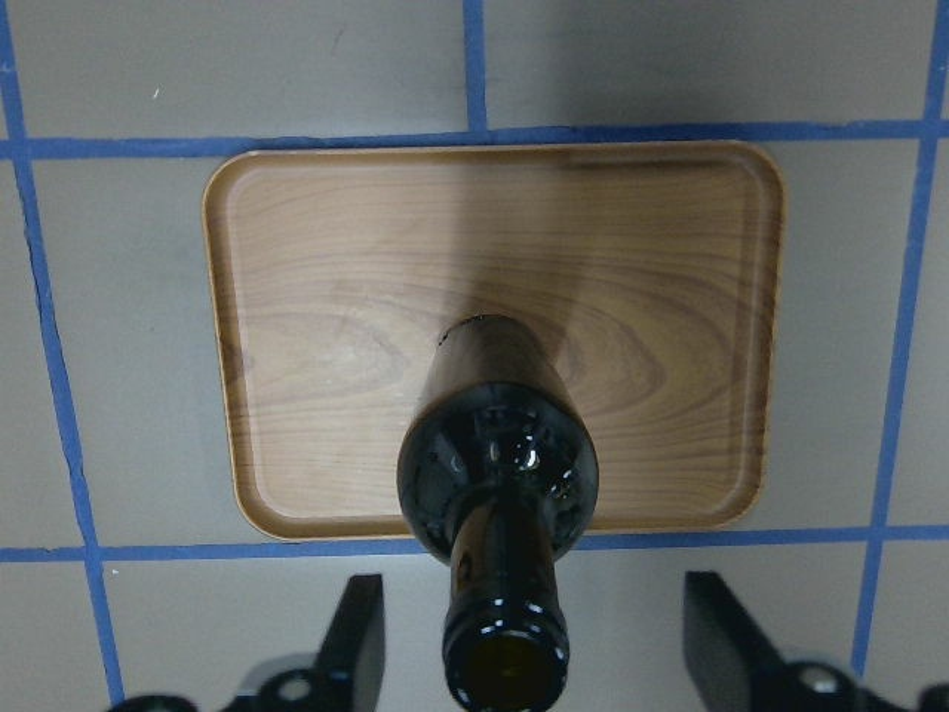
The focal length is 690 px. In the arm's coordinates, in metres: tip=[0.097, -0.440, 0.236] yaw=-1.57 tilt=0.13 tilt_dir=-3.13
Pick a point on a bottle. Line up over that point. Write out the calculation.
Bottle: at (498, 478)
Going straight down, the gripper lands at: (531, 604)
Gap right in the image ≈ -0.006 m
Gap up in the image ≈ 0.008 m
Image right, in the arm's axes = (cos(yaw), sin(yaw)) = (cos(-1.57), sin(-1.57)) = (0.001, -1.000)
Image up, in the arm's axes = (-sin(yaw), cos(yaw)) = (1.000, 0.001)
Move = gap right · image right + gap up · image up = -0.006 · (0.001, -1.000) + 0.008 · (1.000, 0.001) = (0.008, 0.006) m
New position = tip + move = (0.097, -0.440) + (0.008, 0.006) = (0.105, -0.434) m
Distance to move = √(0.008² + 0.006²) = 0.010 m
Lined up already (within 0.02 m)? 0.010 < 0.02, so yes
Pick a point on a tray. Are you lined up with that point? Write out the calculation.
Tray: at (633, 255)
Going straight down, the gripper lands at: (531, 604)
Gap right in the image ≈ 0.074 m
Gap up in the image ≈ 0.059 m
Image right, in the arm's axes = (cos(yaw), sin(yaw)) = (cos(-1.57), sin(-1.57)) = (0.001, -1.000)
Image up, in the arm's axes = (-sin(yaw), cos(yaw)) = (1.000, 0.001)
Move = gap right · image right + gap up · image up = 0.074 · (0.001, -1.000) + 0.059 · (1.000, 0.001) = (0.059, -0.074) m
New position = tip + move = (0.097, -0.440) + (0.059, -0.074) = (0.156, -0.514) m
Distance to move = √(0.059² + (-0.074)²) = 0.095 m
Lined up (within 0.02 m)? 0.095 ≥ 0.02, so no
